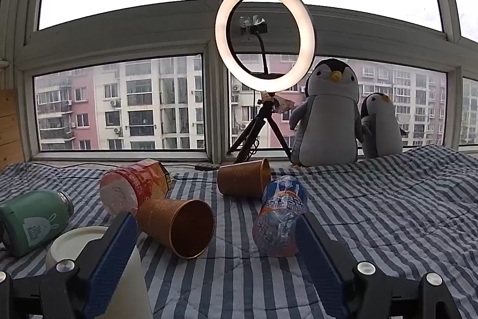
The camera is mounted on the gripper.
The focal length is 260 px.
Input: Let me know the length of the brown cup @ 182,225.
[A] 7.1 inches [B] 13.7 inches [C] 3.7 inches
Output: C
